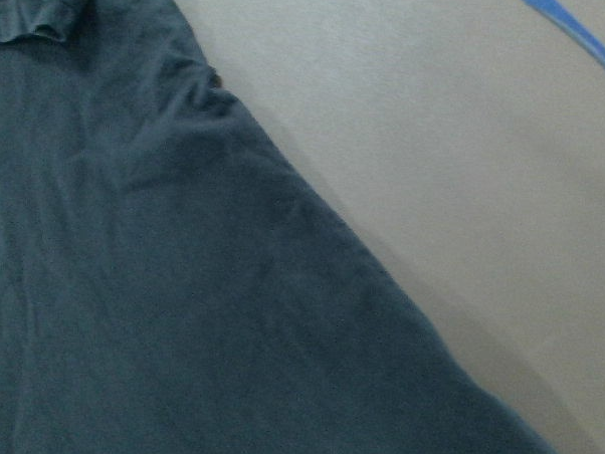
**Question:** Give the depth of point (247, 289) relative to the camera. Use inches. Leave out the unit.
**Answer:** 9.6

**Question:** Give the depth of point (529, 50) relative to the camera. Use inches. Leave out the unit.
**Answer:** 8.4

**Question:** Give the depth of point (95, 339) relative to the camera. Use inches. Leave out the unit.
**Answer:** 10.6

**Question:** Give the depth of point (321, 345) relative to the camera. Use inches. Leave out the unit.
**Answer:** 9.0

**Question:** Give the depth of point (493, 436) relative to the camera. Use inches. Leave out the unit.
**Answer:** 7.8

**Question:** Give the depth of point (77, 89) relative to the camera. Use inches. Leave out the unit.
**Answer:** 11.8

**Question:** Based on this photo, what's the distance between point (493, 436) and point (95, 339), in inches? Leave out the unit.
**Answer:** 8.5

